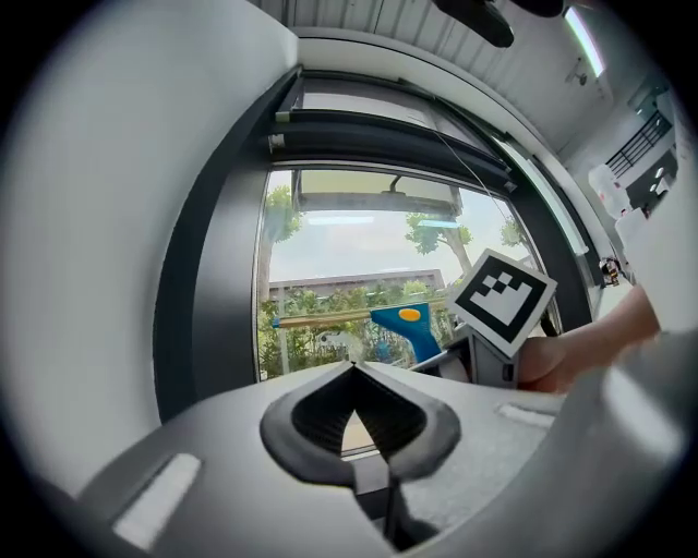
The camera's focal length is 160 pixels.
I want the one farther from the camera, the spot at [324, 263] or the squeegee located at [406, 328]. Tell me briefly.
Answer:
Looks like the spot at [324, 263].
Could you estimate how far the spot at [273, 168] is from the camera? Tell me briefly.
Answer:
Roughly 315 mm from the viewpoint.
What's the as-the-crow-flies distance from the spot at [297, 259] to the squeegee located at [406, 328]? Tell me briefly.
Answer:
Estimated: 221 mm.
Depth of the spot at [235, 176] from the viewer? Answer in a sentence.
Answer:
That's 153 mm.
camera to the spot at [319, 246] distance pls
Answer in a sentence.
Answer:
The spot at [319, 246] sits about 316 mm away.
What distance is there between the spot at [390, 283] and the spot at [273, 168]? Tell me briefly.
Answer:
Around 374 mm.
